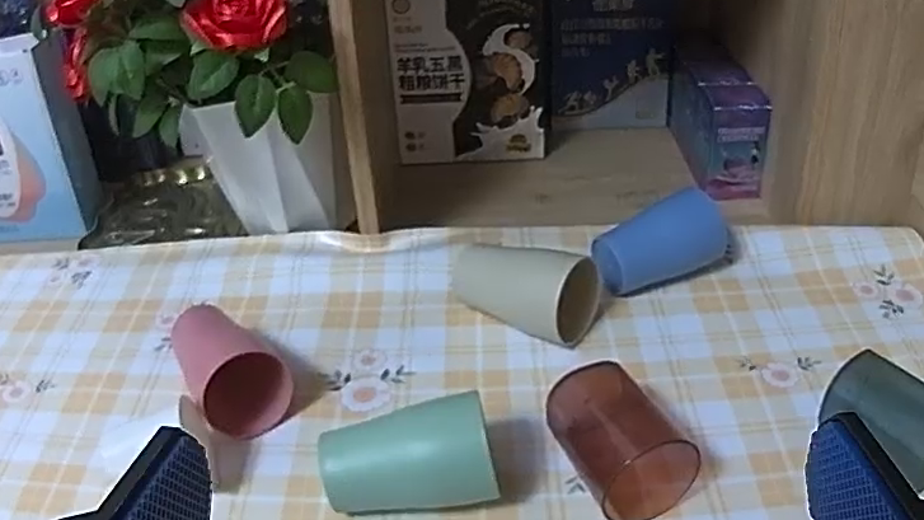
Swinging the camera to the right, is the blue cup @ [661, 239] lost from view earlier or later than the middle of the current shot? later
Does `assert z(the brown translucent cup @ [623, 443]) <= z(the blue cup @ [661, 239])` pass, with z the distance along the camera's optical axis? yes
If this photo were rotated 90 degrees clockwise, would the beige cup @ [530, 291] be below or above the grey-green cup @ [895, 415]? above
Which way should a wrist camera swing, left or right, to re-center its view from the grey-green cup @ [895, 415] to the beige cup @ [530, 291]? left
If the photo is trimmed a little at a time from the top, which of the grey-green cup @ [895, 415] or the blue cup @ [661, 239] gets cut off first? the blue cup
